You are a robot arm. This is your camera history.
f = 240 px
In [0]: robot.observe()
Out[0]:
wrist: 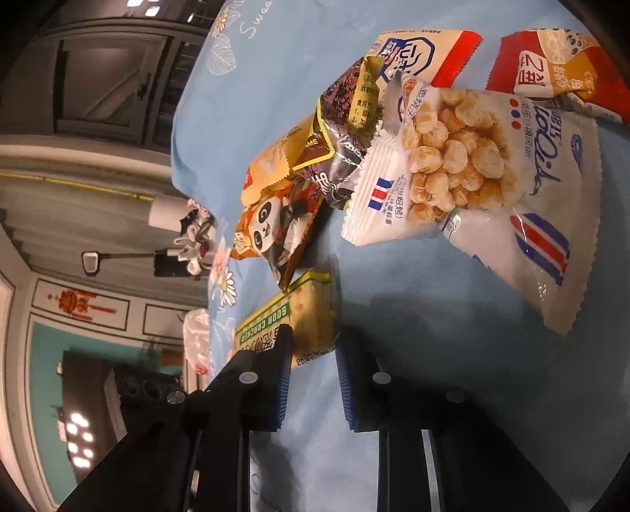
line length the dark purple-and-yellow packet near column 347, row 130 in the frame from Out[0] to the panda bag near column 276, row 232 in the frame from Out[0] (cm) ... 8.3
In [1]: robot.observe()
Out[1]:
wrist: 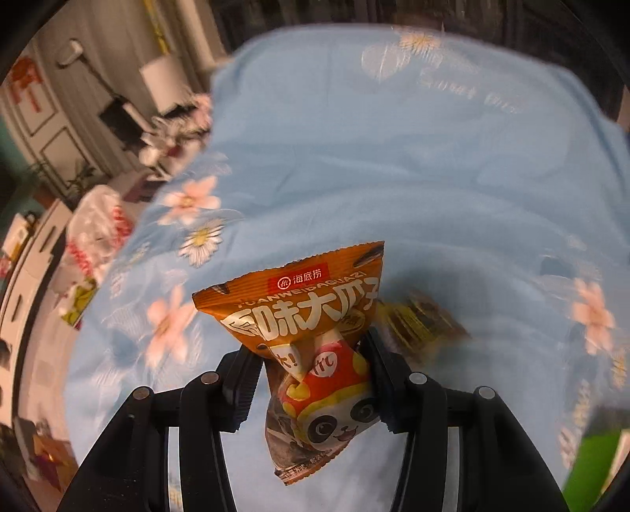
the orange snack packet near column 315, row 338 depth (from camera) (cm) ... 9.3
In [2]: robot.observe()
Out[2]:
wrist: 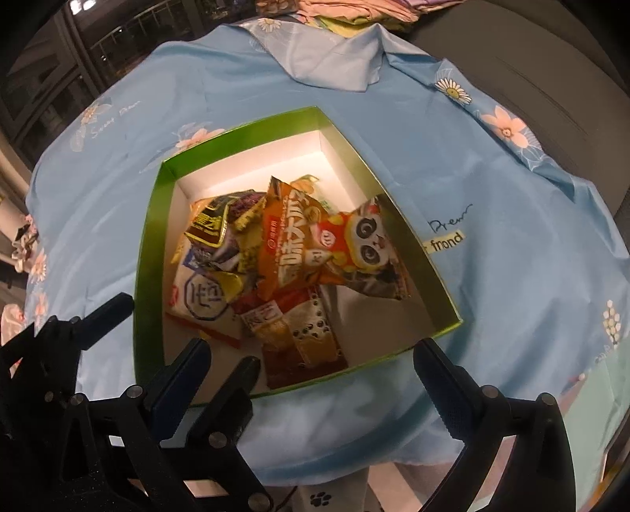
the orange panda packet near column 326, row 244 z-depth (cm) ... 13.5
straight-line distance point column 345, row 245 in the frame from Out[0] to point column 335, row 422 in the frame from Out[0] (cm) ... 10.1
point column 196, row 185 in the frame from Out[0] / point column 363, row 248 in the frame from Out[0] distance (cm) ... 48.6
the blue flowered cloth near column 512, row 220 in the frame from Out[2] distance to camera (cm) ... 22.1
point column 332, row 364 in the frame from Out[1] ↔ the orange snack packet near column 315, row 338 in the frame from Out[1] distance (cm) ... 1.2
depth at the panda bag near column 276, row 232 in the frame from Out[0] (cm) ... 14.5
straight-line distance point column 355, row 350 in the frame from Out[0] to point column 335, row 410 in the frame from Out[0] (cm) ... 5.1
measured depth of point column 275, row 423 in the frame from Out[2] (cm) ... 16.2
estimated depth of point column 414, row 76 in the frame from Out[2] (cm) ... 34.3
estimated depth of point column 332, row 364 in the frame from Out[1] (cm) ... 9.0
